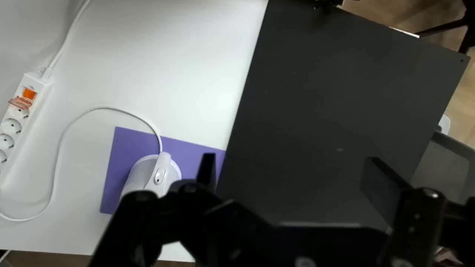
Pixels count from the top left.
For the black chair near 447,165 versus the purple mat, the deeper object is the black chair.
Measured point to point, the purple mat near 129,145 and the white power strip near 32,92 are 23.4 centimetres apart.
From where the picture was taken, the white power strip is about 59.6 centimetres away.
